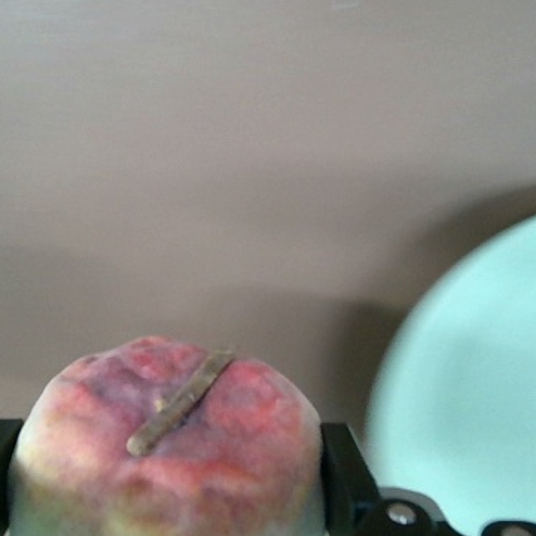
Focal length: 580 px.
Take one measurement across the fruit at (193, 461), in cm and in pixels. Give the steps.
Real size ≈ 6.9 cm
Edge pixels: (12, 461), (319, 461)
Apparent size = 319 - 12 = 307 px
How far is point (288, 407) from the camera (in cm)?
13.4
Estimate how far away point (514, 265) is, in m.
0.257
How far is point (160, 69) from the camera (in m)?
0.268
